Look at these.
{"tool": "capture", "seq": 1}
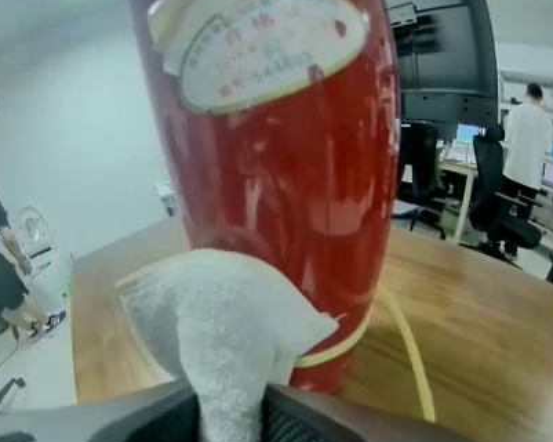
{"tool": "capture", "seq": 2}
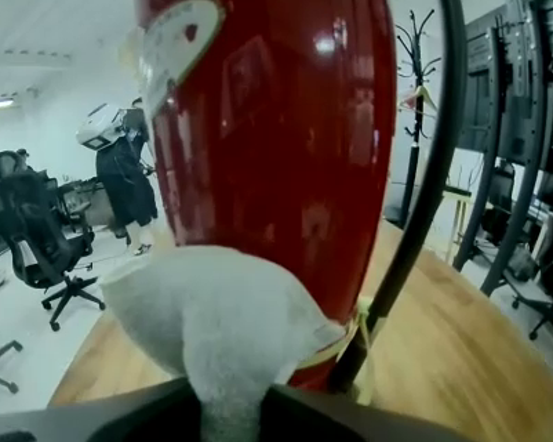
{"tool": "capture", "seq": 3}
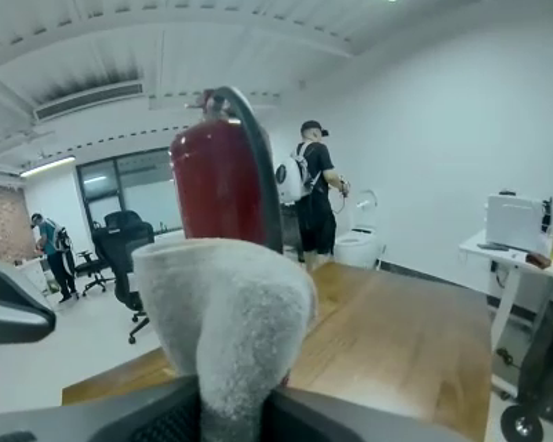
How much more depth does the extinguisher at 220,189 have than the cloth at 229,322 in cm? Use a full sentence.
The depth offset of the extinguisher at 220,189 relative to the cloth at 229,322 is 14.0 cm.
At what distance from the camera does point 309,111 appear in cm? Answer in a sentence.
The distance between the camera and point 309,111 comes out to 335.7 cm.
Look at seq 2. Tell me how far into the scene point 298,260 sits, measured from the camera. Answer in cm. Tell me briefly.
Point 298,260 has a depth from the camera of 8.6 cm.
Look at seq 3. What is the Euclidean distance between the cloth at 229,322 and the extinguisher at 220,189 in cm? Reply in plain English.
Straight-line distance, the cloth at 229,322 to the extinguisher at 220,189: 16.1 cm.
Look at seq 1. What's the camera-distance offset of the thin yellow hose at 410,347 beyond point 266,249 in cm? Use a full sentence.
Measured from the camera, the thin yellow hose at 410,347 sits behind point 266,249 by 9.3 cm.
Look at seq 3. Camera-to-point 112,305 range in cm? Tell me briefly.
The distance between the lens and point 112,305 is 202.5 cm.
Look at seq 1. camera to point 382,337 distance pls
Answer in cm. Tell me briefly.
Point 382,337 lies at roughly 19.3 cm from the camera.
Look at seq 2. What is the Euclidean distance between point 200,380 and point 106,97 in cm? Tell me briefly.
The distance from point 200,380 to point 106,97 is 361.2 cm.
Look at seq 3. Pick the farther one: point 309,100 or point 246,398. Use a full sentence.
When point 309,100 and point 246,398 are compared by camera distance, the farther is point 309,100.
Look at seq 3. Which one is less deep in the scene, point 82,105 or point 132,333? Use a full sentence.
Of point 82,105 and point 132,333, nearest the camera position is point 132,333.
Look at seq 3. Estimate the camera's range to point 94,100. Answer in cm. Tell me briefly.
Point 94,100 is at a depth of 186.2 cm.
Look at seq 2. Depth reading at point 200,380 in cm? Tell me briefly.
The z-distance from the camera to point 200,380 is 6.5 cm.
